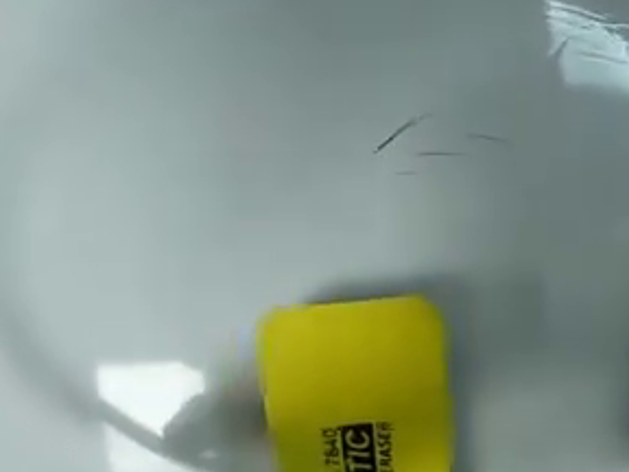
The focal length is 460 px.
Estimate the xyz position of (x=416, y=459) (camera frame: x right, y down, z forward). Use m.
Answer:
(0.027, 0.059, 0.110)

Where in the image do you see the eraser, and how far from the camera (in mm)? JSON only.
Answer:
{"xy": [359, 466], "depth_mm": 111}

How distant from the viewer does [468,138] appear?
5.84 inches

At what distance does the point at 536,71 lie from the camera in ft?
0.494

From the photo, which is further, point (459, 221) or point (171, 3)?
point (171, 3)

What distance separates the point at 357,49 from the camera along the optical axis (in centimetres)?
15.6

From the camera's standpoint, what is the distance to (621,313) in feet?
0.444

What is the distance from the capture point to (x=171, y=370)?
0.145 m

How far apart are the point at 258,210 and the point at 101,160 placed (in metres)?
0.065

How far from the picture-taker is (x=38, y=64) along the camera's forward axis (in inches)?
6.65

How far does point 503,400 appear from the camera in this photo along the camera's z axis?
13.5cm

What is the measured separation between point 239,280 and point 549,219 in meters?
0.106

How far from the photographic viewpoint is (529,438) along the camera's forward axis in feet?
0.433

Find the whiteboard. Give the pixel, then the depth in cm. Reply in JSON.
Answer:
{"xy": [302, 53], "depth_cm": 15.8}

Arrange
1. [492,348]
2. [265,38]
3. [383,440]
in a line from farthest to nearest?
[265,38]
[492,348]
[383,440]

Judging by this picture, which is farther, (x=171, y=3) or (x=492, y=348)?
(x=171, y=3)

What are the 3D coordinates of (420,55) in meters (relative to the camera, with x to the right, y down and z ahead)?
(0.036, -0.066, 0.154)

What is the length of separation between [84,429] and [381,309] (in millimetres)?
118

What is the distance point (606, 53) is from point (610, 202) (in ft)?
0.213

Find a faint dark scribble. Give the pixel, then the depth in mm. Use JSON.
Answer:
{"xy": [431, 138], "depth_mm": 149}
